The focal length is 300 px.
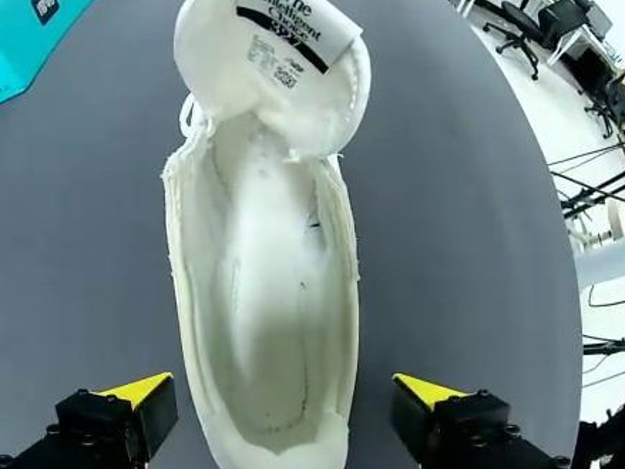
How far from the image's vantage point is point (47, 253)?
176 mm

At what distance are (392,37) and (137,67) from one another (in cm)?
31.0

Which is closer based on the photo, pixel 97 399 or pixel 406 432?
pixel 97 399

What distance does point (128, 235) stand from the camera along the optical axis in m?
0.194

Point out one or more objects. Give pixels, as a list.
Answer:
- shoe (261, 287)

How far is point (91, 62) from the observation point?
248 millimetres

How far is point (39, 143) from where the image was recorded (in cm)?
20.5

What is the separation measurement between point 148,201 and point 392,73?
280 mm

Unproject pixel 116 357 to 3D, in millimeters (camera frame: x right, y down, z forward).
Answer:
(-137, 83, 165)

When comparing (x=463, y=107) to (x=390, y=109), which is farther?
(x=463, y=107)

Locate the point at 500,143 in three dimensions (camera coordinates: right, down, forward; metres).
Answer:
(0.224, -0.113, 0.296)

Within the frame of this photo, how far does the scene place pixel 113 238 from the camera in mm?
191

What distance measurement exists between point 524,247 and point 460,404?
0.256 meters

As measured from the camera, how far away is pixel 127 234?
7.66 inches

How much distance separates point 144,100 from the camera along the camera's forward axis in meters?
0.236

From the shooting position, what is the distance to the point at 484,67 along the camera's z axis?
35.4 cm

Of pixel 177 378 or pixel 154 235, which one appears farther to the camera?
pixel 154 235

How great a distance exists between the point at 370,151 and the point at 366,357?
0.166 metres
